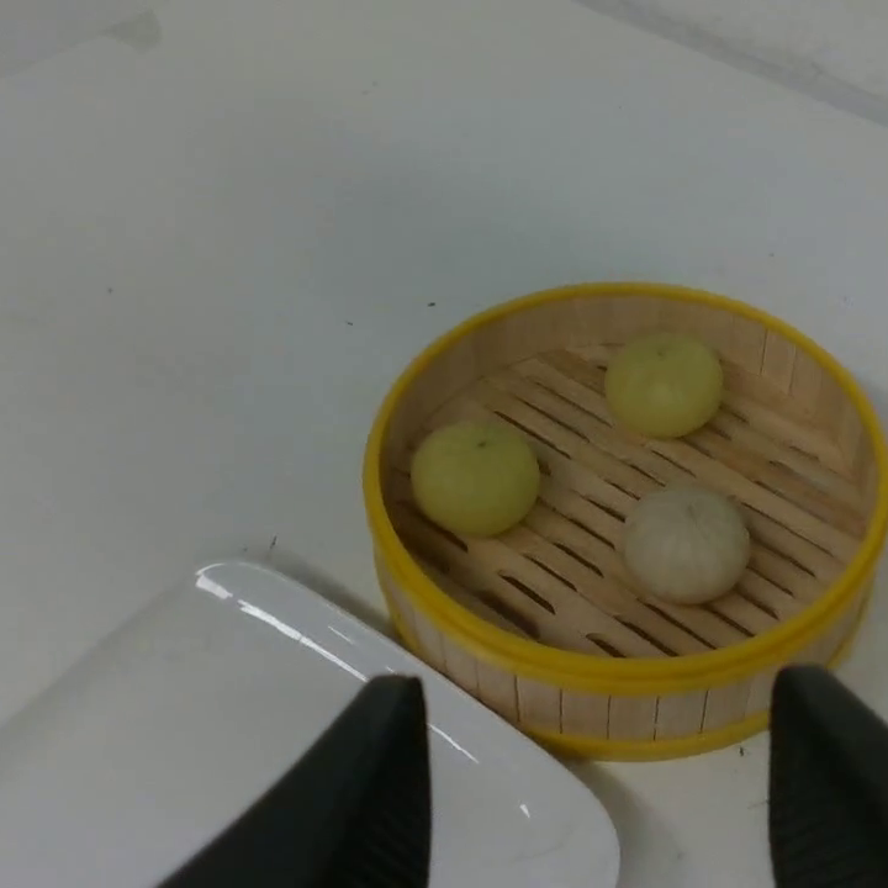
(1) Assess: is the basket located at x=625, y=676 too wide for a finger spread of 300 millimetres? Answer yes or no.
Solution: no
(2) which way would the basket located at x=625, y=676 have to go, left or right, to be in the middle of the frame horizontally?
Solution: left
